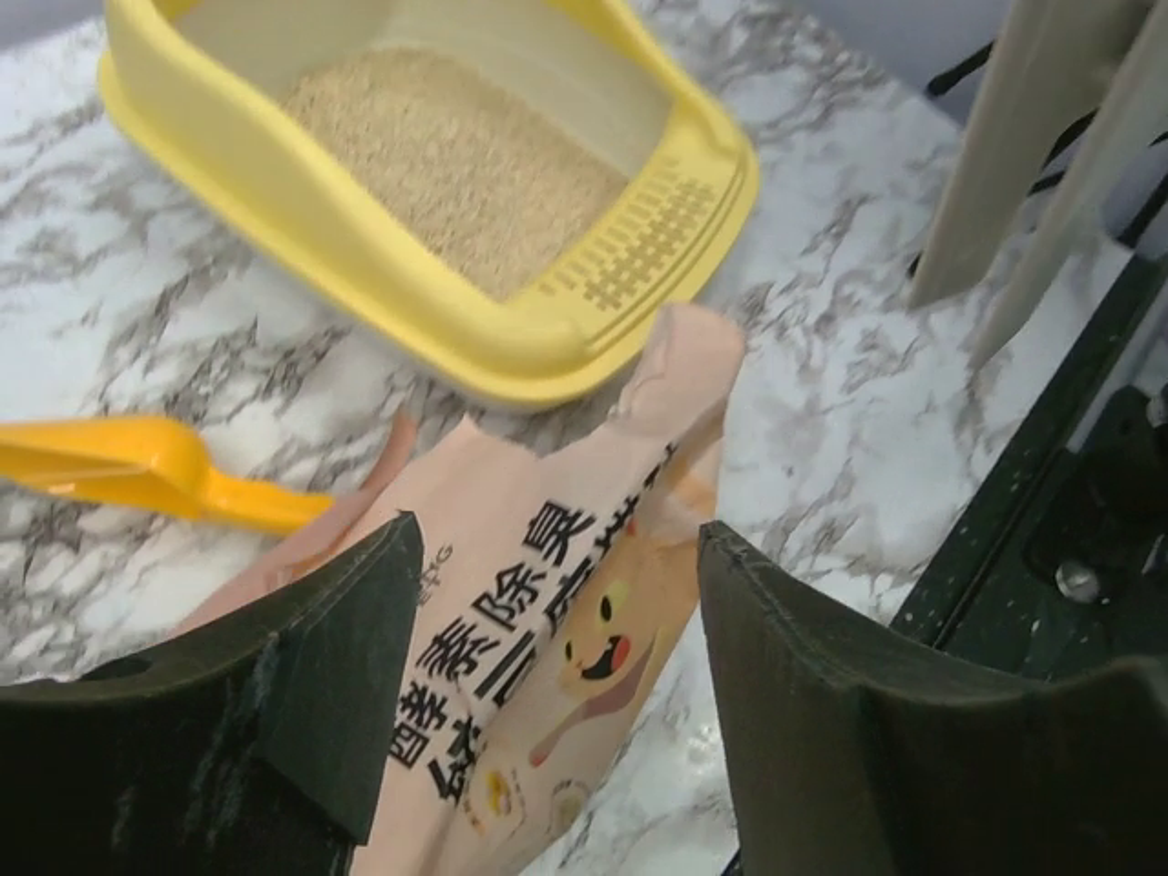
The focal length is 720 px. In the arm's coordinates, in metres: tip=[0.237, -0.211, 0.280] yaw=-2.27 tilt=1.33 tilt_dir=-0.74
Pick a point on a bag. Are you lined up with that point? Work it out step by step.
Bag: at (557, 601)
Spot straight below the gripper: (523, 626)
Offset right in the image ~ 0.011 m
Offset up in the image ~ 0.009 m
Image right, in the arm's axes = (cos(yaw), sin(yaw)) = (cos(-2.27), sin(-2.27)) = (-0.644, -0.765)
Image up, in the arm's axes = (-sin(yaw), cos(yaw)) = (0.765, -0.644)
Move = offset right * image right + offset up * image up = 0.011 * (-0.644, -0.765) + 0.009 * (0.765, -0.644) = (0.000, -0.014) m
Target = tip + move = (0.237, -0.211) + (0.000, -0.014) = (0.237, -0.225) m
Distance to move = sqrt(0.000**2 + (-0.014)**2) = 0.014 m
Lined up (within 0.02 m)? 0.014 < 0.02, so yes
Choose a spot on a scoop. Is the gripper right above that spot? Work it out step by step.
Scoop: at (148, 464)
Spot straight below the gripper: (523, 626)
Offset right in the image ~ -0.178 m
Offset up in the image ~ 0.096 m
Image right, in the arm's axes = (cos(yaw), sin(yaw)) = (cos(-2.27), sin(-2.27)) = (-0.644, -0.765)
Image up, in the arm's axes = (-sin(yaw), cos(yaw)) = (0.765, -0.644)
Move = offset right * image right + offset up * image up = -0.178 * (-0.644, -0.765) + 0.096 * (0.765, -0.644) = (0.188, 0.074) m
Target = tip + move = (0.237, -0.211) + (0.188, 0.074) = (0.425, -0.137) m
Distance to move = sqrt(0.188**2 + 0.074**2) = 0.202 m
Lined up (within 0.02 m)? 0.202 >= 0.02, so no
